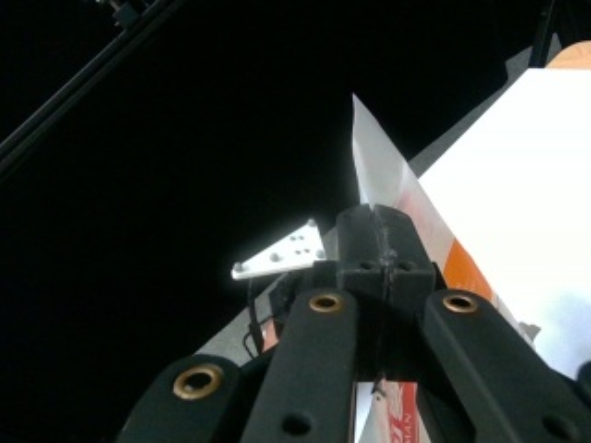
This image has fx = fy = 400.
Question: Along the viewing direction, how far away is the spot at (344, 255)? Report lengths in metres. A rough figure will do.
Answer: 0.09 metres

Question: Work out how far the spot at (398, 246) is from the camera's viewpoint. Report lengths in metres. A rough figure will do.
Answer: 0.09 metres

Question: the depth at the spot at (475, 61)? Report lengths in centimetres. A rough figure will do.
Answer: 128 centimetres

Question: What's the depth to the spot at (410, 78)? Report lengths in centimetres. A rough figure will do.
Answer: 122 centimetres

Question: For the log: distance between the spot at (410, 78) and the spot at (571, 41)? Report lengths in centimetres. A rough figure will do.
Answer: 57 centimetres

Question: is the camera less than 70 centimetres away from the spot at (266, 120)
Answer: no

